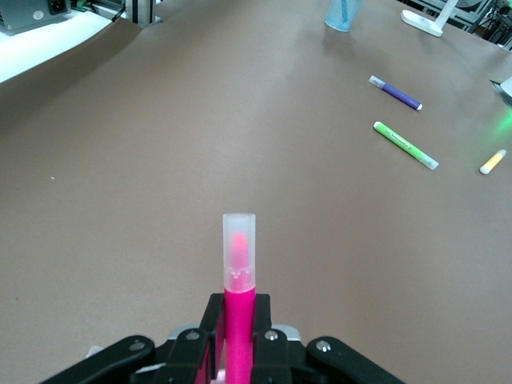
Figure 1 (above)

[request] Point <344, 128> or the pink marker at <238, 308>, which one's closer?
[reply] The pink marker at <238, 308>.
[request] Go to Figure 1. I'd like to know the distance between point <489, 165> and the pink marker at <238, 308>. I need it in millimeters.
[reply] 644 mm.
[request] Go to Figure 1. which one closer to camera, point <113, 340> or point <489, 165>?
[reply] Point <113, 340>.
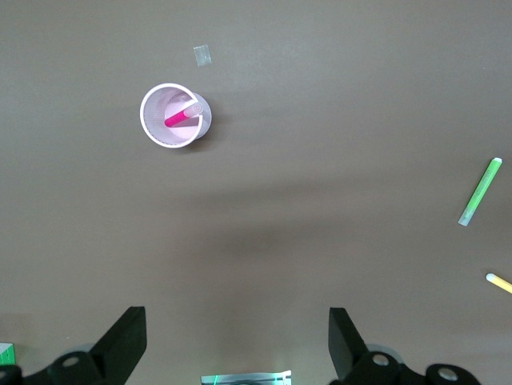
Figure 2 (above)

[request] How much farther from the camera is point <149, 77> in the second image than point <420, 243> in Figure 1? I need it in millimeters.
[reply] 114 mm.
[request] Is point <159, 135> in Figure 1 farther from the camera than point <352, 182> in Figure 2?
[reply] No.
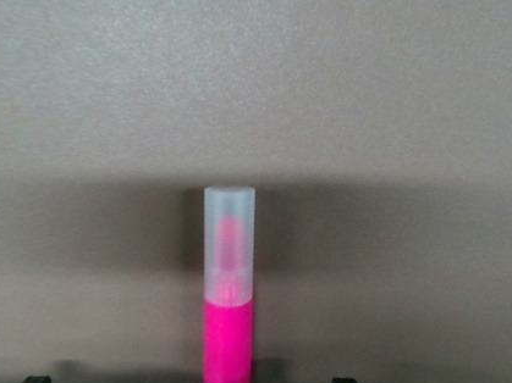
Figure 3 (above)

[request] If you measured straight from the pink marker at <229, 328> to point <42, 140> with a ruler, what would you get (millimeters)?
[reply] 81 mm.
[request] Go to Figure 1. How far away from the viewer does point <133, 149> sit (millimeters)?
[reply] 377 mm.
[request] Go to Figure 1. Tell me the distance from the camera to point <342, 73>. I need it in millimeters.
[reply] 713 mm.
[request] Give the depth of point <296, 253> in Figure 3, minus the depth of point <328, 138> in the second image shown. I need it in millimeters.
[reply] -389 mm.
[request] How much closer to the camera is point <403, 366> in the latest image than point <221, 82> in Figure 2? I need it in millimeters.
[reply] 363 mm.
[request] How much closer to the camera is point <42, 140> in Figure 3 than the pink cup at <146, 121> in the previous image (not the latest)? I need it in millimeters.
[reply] 318 mm.
